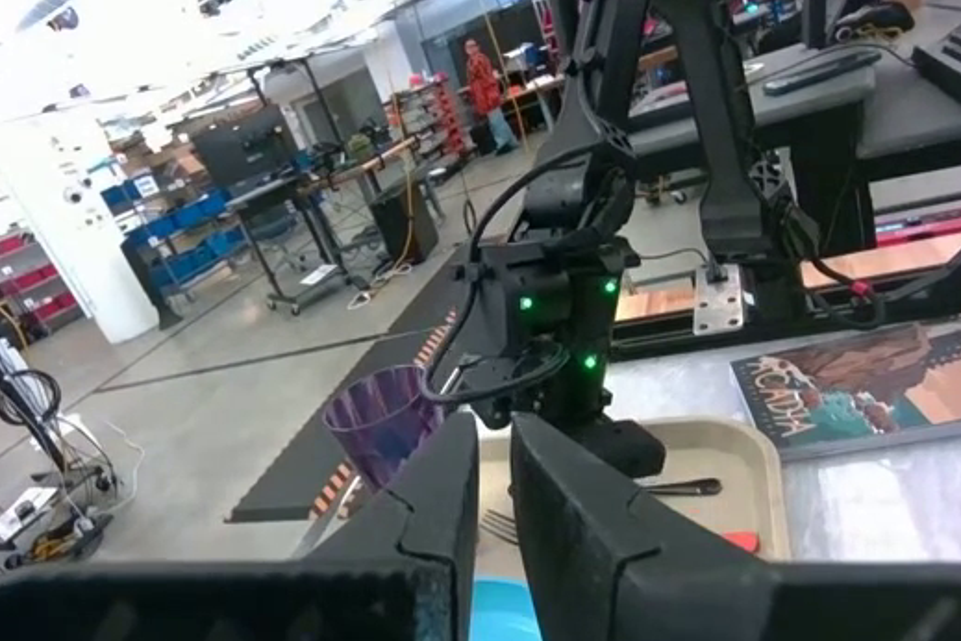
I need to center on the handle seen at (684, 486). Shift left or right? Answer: It's right for the handle seen at (684, 486).
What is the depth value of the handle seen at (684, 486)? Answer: That's 48.4 centimetres.
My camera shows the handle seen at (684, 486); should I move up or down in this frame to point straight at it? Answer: Needs to go down.
